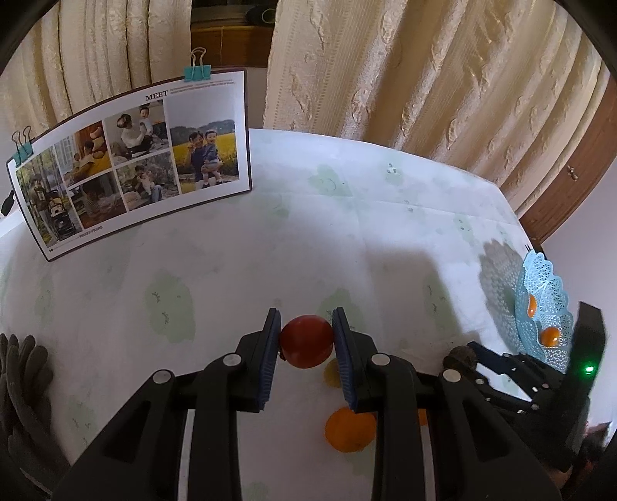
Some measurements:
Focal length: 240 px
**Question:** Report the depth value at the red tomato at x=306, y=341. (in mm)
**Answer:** 110

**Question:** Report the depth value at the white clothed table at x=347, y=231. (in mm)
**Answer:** 262

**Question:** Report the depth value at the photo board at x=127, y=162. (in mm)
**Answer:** 171

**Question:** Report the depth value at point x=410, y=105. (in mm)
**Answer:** 426

